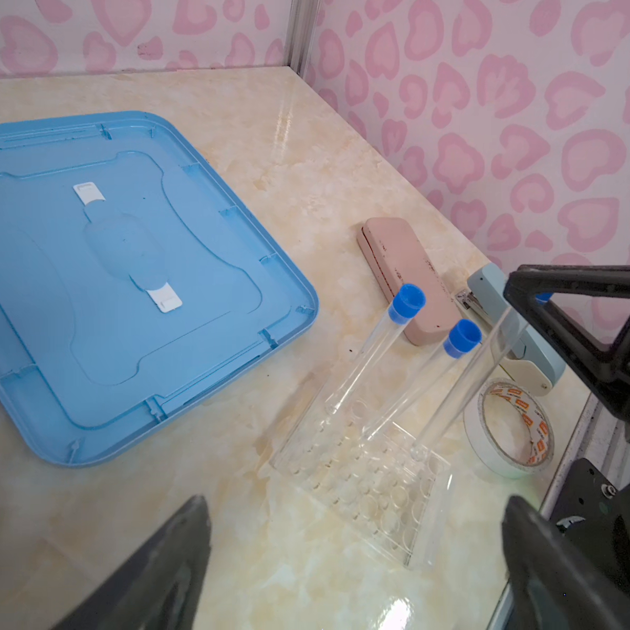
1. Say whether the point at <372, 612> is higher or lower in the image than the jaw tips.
Lower
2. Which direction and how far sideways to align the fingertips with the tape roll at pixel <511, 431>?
Right: 172mm
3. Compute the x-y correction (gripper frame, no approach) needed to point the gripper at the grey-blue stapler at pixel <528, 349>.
Right: 200mm / down: 122mm
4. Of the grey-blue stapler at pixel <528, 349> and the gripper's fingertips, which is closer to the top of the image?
The grey-blue stapler at pixel <528, 349>
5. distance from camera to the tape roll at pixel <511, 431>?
376mm
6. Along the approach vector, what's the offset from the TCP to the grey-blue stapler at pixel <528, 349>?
271mm
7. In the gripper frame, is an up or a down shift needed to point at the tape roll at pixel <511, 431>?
Down
